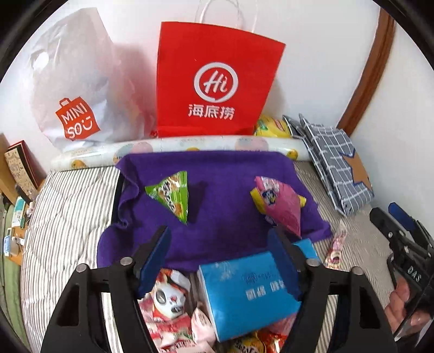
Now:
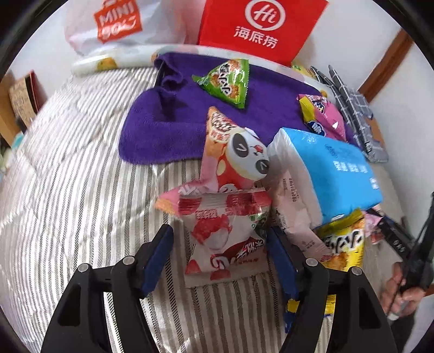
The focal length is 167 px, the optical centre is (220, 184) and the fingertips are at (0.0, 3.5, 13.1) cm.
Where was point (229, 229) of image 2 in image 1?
[161, 338]
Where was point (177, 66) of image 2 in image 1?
[133, 175]
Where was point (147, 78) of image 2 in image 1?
[114, 182]
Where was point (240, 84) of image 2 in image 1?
[181, 201]
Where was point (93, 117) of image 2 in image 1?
[77, 230]
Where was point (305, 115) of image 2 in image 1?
[257, 207]
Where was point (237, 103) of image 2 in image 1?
[182, 220]
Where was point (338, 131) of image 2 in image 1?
[291, 221]
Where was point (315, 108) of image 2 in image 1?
[265, 202]
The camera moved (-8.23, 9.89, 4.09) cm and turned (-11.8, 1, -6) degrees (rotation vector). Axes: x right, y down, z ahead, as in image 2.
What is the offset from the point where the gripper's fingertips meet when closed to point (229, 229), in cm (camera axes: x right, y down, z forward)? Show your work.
Match in image 1: (161, 338)
Lens distortion: too large to triangulate
Depth ~ 9.5 cm
Right of the camera = (x - centre x) * depth / focal length = (229 - 220) * 9.5 / 167 = 0.5 cm
Down from the camera = (y - centre y) * depth / focal length = (229 - 184) * 9.5 / 167 = 2.6 cm
From the fingertips = (right, down, depth) - fingertips = (0.5, 2.6, 9.5) - (0.0, 3.5, 13.1) = (0.5, -0.9, -3.6) cm
Between the fingers? maybe
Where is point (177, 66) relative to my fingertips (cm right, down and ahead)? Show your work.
Match in image 1: (133, 175)
Lens distortion: too large to triangulate
Depth ~ 22.7 cm
Right of the camera ~ -7.4 cm
Down from the camera ~ -20.3 cm
From the fingertips = (right, down, depth) - fingertips = (-7.4, -20.3, 22.7) - (0.0, 3.5, 13.1) = (-7.4, -23.8, 9.6) cm
Between the fingers? no
